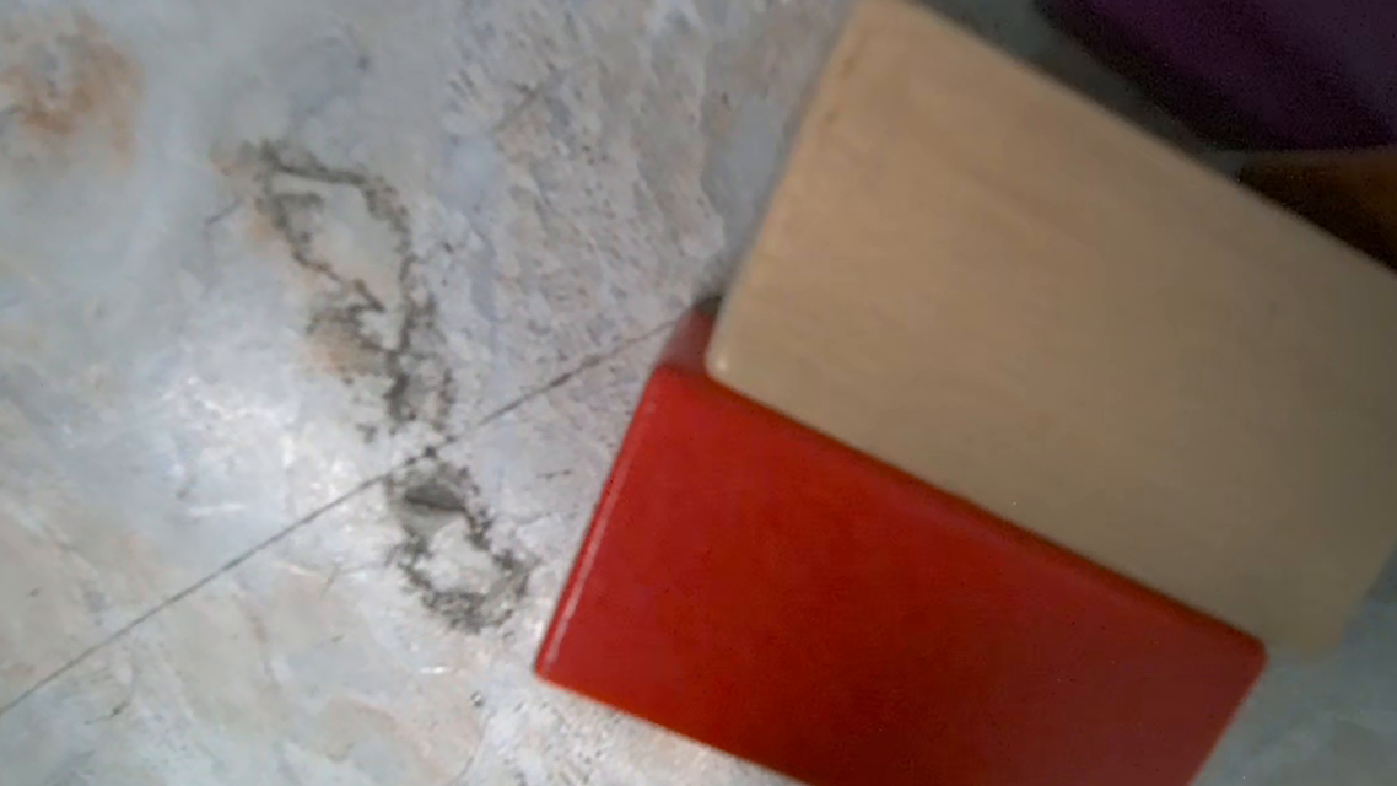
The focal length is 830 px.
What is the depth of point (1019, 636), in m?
0.081
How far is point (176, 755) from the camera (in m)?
0.102
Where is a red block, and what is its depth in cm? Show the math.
Location: (889, 631)
Opposite edges: (804, 783), (967, 504)
Size in pixels = √((967 − 804)² + (783 − 504)²) = 323 px
Physical size ≈ 3.2 cm
Distance = focal length × physical size ÷ size in pixels = 830 × 3.2 ÷ 323 = 8.2 cm
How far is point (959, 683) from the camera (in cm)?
8.2
